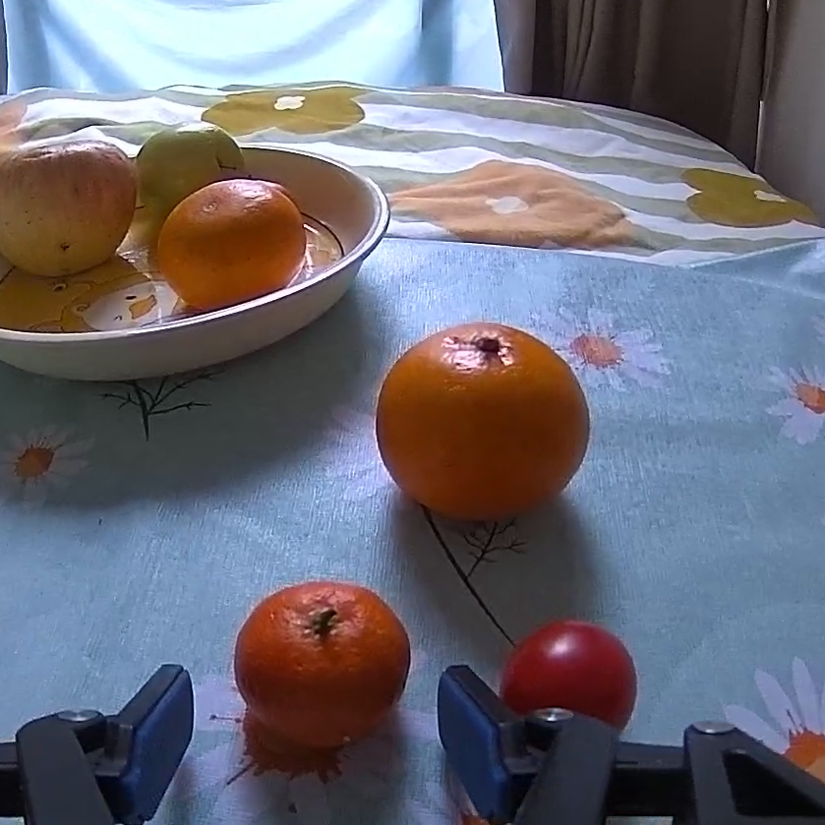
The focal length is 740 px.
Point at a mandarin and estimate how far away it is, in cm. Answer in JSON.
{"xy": [319, 655], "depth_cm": 15.1}
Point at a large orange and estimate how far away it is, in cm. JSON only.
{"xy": [483, 415], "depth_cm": 18.6}
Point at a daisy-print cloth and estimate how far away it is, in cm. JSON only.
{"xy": [816, 553], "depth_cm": 19.7}
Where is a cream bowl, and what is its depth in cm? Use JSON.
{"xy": [329, 193], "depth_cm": 33.5}
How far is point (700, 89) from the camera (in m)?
1.14
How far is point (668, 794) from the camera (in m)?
0.09
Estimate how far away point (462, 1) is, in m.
1.27
